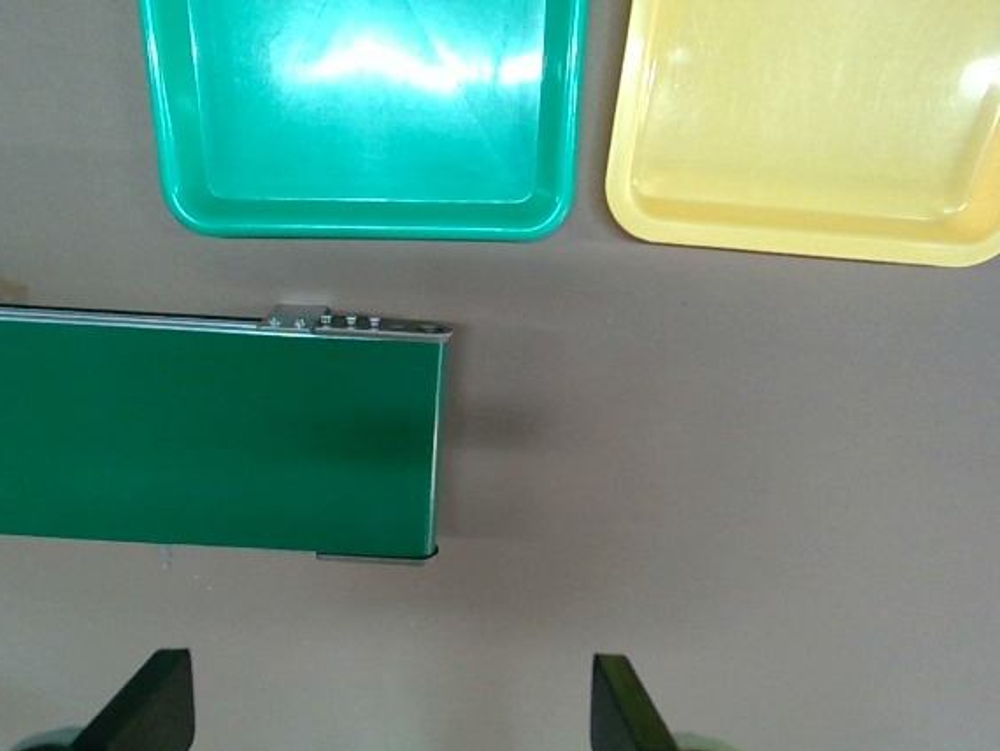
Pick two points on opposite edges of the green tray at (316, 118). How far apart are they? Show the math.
Actual span ~ 25.1 cm
Edge pixels: (155, 120), (578, 120)
Span in pixels = 578 - 155 = 423 px
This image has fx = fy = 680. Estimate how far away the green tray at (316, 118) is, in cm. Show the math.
Depth = focal length * actual span / span in pixels = 680 * 25.1 / 423 = 40.3 cm
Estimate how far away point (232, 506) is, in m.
0.444
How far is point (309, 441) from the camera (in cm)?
42.8
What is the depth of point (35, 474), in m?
0.436
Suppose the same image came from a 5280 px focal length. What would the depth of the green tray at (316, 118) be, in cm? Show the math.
Depth = focal length * actual span / span in pixels = 5280 * 25.1 / 423 = 313.3 cm
